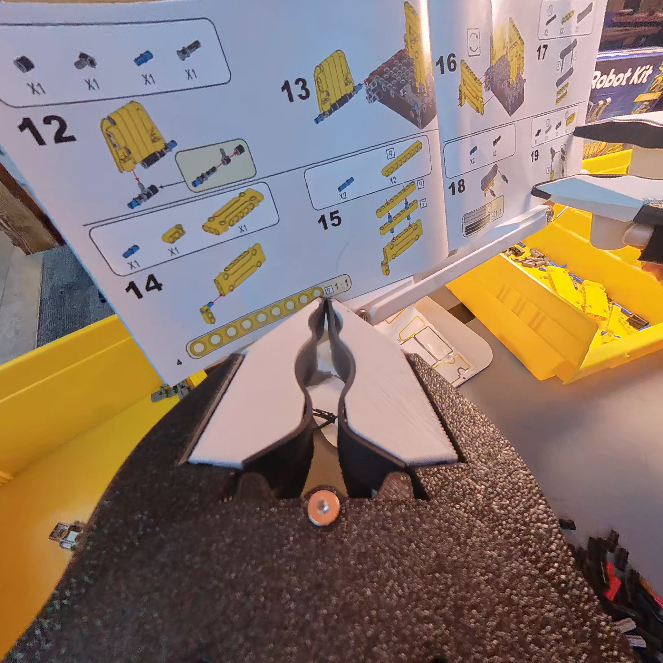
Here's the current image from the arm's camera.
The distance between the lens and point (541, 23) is 169 mm.
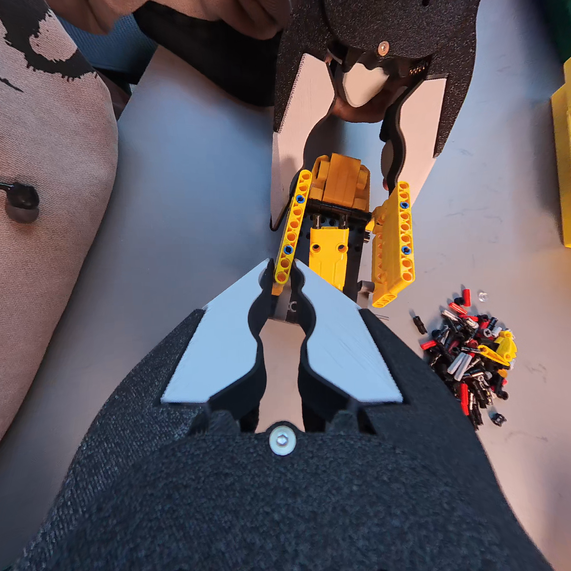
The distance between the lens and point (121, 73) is 287 mm.
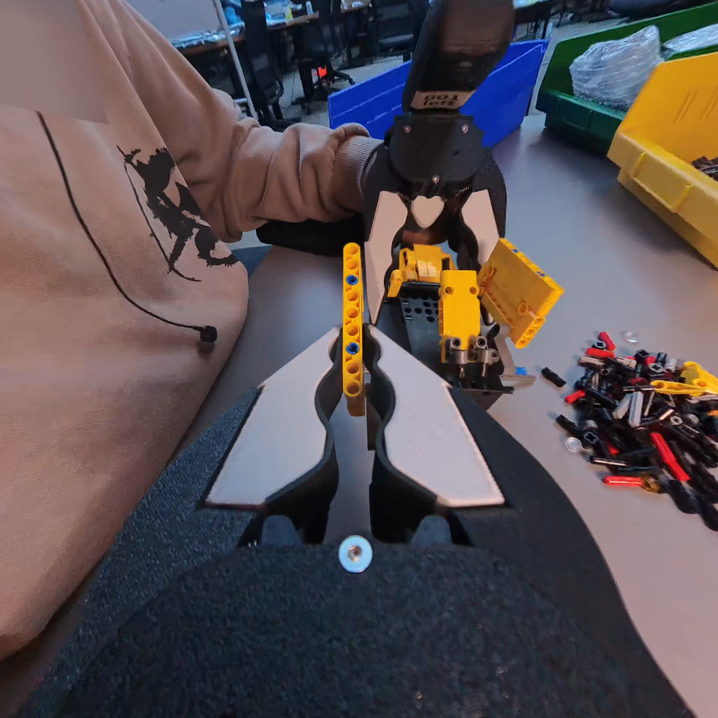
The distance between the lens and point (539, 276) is 167 mm.
